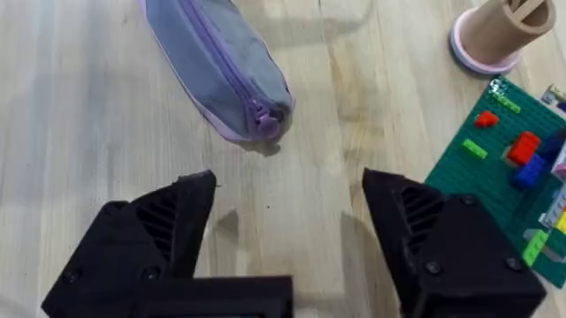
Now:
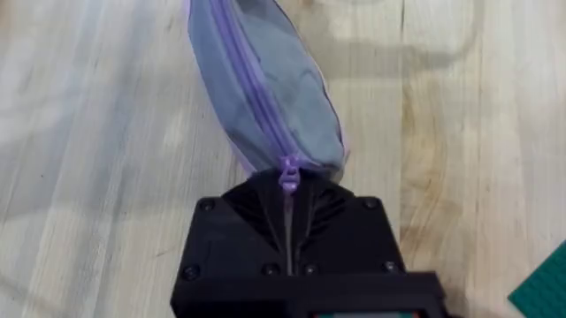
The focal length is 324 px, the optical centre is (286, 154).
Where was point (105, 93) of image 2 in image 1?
[76, 83]
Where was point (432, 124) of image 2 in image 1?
[354, 74]
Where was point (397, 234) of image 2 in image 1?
[342, 157]
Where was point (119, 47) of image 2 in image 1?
[80, 42]
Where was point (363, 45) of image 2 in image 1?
[292, 21]
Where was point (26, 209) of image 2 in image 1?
[18, 196]
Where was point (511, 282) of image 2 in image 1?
[423, 173]
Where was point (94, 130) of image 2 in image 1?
[72, 117]
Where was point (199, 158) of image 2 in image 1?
[176, 126]
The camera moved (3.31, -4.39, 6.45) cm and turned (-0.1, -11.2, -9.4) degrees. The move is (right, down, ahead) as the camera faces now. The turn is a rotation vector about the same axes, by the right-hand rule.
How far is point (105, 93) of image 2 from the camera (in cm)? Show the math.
In image 1: (76, 83)
Lens distortion: small
Without the rotation = (76, 83) rotated by (0.1, 11.2, 9.4) degrees = (169, 64)
Disparity in x = 169 - 105 = 64 px
Pixels from centre = 169 - 286 = -117 px
Depth = (focal length * move right - pixels from centre * move ahead) / disparity = (324 * 3.31 - (-117) * 6.45) / 64 = (1072.44 - (-754.65)) / 64 = 1827.09 / 64 = 28.5 cm
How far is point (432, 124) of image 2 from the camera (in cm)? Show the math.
In image 1: (354, 74)
Lens distortion: small
Without the rotation = (354, 74) rotated by (0.1, 11.2, 9.4) degrees = (437, 86)
Disparity in y = 86 - 124 = -38 px
Pixels from centre = 86 - 154 = -68 px
Depth = (focal length * move down - pixels from centre * move ahead) / disparity = (324 * (-4.39) - (-68) * 6.45) / (-38) = (-1422.36 - (-438.6)) / (-38) = -983.76 / (-38) = 25.9 cm
